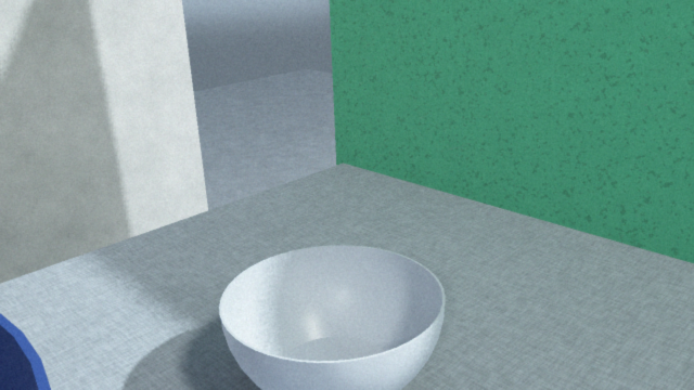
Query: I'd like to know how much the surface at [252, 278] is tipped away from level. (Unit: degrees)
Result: About 85°.
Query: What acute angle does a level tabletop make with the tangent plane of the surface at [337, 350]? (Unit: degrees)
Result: About 0°.
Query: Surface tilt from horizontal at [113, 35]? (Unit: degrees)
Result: About 90°.
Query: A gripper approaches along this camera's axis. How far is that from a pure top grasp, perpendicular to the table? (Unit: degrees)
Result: About 69°.
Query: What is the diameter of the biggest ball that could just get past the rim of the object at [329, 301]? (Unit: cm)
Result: About 12.3 centimeters.
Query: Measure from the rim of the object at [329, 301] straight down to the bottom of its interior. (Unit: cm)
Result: About 5.3 centimeters.
